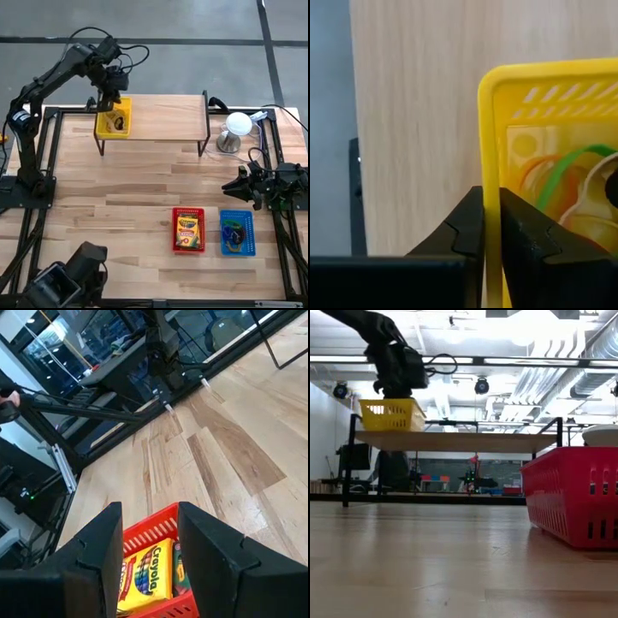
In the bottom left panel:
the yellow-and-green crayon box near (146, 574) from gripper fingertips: 0.181 meters
